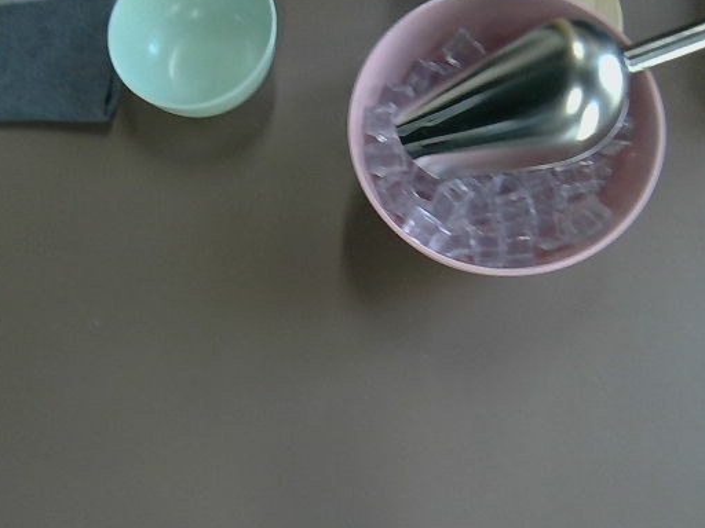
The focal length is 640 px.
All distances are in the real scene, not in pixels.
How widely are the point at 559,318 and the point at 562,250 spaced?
0.318 feet

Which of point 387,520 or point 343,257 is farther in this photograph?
point 343,257

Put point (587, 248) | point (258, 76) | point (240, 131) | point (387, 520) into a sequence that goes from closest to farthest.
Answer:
point (587, 248)
point (387, 520)
point (258, 76)
point (240, 131)

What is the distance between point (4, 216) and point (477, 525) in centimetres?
44.3

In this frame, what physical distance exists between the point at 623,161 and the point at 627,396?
0.172m

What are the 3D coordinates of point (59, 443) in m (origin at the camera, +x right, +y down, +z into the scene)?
(-0.224, 0.137, 0.473)

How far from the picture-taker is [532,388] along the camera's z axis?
0.469m

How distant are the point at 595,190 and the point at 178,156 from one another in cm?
31.8

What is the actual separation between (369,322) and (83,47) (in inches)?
13.43

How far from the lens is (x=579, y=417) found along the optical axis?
0.463 meters

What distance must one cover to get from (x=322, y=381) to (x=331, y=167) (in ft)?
0.560

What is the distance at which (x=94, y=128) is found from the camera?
1.736 ft

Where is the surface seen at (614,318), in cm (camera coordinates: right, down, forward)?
(19.3, 4.0, 47.8)

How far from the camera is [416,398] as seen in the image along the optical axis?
470 millimetres

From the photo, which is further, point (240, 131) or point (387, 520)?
point (240, 131)

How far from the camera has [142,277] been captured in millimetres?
499

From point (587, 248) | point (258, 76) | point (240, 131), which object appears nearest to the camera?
point (587, 248)

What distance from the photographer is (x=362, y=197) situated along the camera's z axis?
50.6 centimetres

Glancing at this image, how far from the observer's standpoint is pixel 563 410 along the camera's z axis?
46.5cm

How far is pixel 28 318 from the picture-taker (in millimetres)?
495

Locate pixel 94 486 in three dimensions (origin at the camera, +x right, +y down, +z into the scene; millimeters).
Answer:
(-194, 167, 465)

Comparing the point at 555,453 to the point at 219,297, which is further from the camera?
the point at 219,297

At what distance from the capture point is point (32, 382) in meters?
0.484
